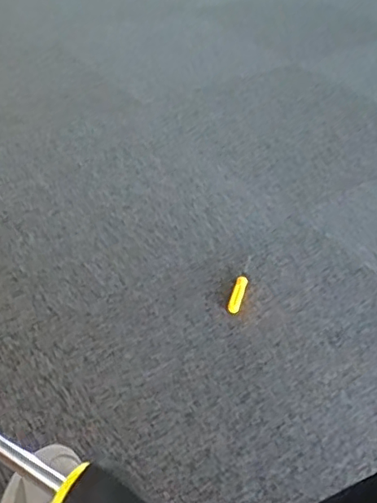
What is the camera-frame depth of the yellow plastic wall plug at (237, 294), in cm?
84.7
